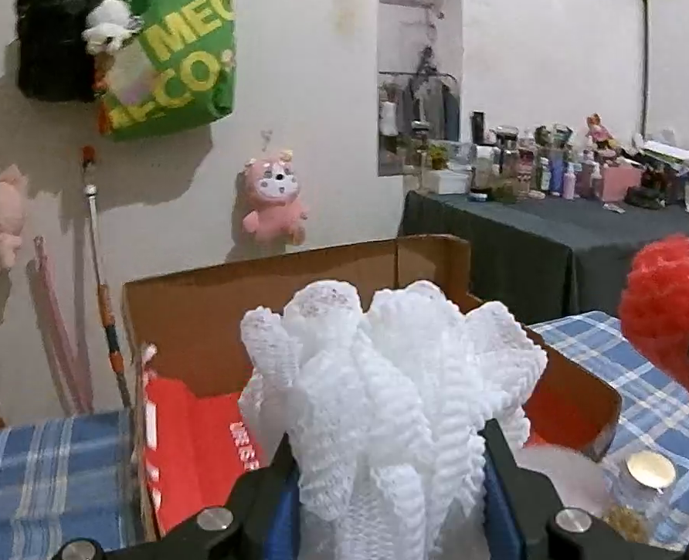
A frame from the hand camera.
Relative to the camera, the surface at (370,470) sits at a depth of 8.3 cm.
Seen from the camera, the surface at (464,292) lies at a depth of 52.0 cm.
The estimated depth of the surface at (327,232) from the camera is 139.3 cm.
Along the camera's viewing axis, the surface at (582,357) is 52.3 cm out.
